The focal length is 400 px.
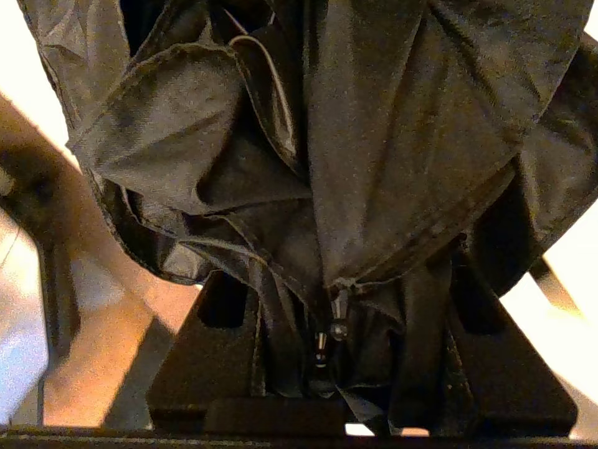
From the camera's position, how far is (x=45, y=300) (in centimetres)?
46.3

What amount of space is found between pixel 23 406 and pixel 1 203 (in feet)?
0.808

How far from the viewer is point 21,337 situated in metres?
0.465

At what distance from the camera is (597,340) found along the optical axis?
34.0 centimetres

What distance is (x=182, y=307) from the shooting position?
0.726 meters

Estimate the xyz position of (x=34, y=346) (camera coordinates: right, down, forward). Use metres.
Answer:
(-0.313, 0.144, 0.470)

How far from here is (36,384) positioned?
48.2 centimetres

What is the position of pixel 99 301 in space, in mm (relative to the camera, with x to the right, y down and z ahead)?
(-349, 134, 697)

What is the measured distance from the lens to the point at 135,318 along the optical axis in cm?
71.1

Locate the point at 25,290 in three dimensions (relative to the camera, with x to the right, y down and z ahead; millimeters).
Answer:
(-315, 76, 459)

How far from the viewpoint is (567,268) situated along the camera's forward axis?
0.319 meters

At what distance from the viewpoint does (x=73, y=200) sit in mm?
707

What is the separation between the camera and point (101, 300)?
69.7 cm
